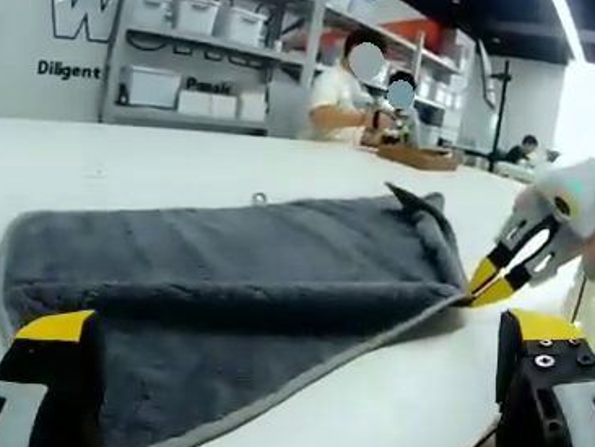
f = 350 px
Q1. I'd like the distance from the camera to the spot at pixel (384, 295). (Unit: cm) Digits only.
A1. 27.6

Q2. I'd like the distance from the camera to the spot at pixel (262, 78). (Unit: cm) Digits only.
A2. 313.5

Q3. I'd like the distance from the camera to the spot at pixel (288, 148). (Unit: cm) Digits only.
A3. 117.9

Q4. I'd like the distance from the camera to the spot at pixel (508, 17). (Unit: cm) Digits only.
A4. 356.5

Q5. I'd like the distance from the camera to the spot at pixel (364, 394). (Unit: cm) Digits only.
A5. 20.5

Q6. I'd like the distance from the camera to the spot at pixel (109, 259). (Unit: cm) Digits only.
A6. 27.9

